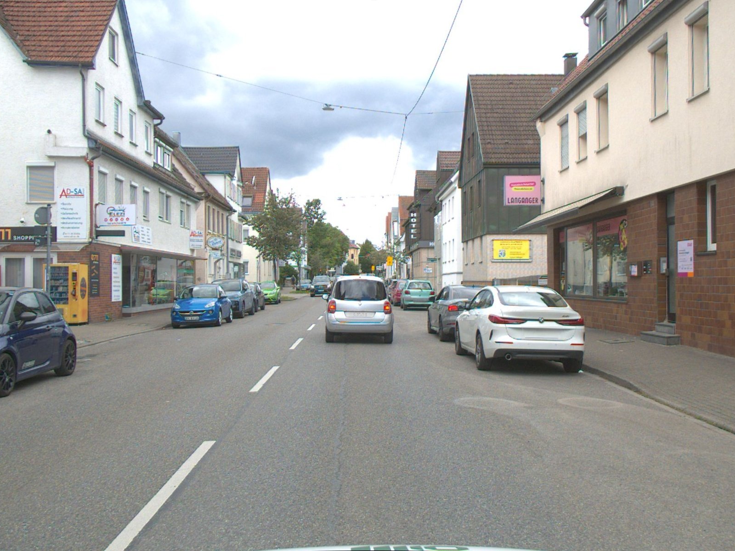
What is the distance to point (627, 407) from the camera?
9.31m

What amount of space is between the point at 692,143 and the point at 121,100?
22138mm

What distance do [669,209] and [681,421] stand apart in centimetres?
902

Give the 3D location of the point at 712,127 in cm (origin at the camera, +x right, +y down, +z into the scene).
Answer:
(638, -261, 1367)

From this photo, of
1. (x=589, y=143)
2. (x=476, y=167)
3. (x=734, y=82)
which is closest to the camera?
(x=734, y=82)

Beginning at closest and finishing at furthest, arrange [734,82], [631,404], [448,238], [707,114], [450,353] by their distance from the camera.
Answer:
[631,404], [734,82], [707,114], [450,353], [448,238]

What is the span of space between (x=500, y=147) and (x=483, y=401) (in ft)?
98.5

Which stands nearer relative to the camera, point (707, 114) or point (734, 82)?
point (734, 82)

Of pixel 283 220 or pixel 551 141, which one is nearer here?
pixel 551 141

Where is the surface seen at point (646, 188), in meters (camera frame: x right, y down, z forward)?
(6.33, -1.89, 16.80)

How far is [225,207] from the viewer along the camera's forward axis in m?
51.3

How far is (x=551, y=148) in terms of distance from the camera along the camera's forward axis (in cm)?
2482

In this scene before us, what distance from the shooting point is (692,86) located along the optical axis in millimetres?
14532

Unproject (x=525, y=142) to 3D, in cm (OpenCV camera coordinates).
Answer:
(814, -656, 3821)

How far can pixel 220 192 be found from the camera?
2121 inches

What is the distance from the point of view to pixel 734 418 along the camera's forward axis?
8.40m

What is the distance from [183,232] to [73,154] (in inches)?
552

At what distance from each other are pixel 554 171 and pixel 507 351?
1370cm

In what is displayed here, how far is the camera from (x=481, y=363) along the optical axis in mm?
12744

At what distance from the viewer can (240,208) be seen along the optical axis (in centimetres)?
5970

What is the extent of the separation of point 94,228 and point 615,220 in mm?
17250

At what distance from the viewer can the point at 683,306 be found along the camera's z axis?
49.8ft

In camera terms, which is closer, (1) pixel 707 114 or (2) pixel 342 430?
(2) pixel 342 430
